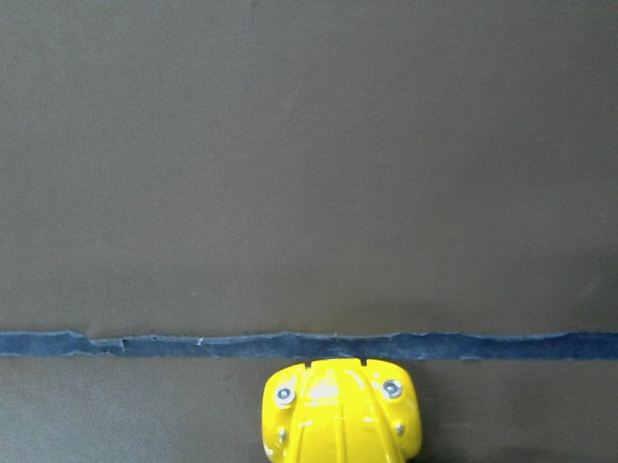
the spot at pixel (575, 123) depth: 0.129 m
3D distance between the spot at pixel (575, 123) and the spot at pixel (206, 177): 0.110 m
sensor-to-spot at pixel (200, 177) distance: 0.138 m
estimated 3D distance, the spot at pixel (546, 225) to the spot at pixel (106, 95): 0.138 m
the spot at pixel (106, 95) depth from viewpoint: 0.134 m
distance camera to the spot at pixel (442, 330): 0.144 m
the spot at pixel (546, 225) depth (from camera): 0.136 m
line length the spot at pixel (14, 153) to the spot at pixel (200, 177): 0.058 m
